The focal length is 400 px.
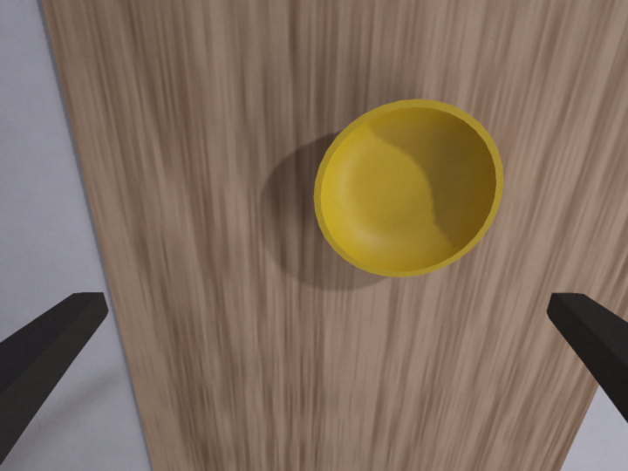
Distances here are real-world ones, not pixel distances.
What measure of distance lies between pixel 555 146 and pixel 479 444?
0.669 ft

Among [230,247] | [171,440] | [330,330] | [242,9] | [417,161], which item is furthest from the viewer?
[171,440]

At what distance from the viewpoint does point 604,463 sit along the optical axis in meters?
0.284

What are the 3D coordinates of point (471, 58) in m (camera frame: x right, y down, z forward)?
(0.066, -0.074, 0.168)

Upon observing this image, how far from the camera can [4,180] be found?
197 millimetres

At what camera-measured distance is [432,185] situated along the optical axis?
0.189 m

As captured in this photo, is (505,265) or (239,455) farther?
(239,455)

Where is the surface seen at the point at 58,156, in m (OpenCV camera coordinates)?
(-0.122, -0.038, 0.191)

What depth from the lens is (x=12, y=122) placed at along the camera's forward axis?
0.184 metres

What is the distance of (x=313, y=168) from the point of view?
0.190m

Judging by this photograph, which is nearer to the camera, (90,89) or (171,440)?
(90,89)

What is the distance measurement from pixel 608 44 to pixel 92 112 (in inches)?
8.76

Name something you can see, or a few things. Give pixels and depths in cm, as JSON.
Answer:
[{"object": "bowl", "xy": [408, 187], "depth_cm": 18.9}]

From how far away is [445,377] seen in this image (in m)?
0.247

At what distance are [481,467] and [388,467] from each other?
6.5cm

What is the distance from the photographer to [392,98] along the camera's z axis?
17.5cm

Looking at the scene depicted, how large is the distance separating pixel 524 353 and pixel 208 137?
215mm

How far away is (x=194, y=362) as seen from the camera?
0.244 meters
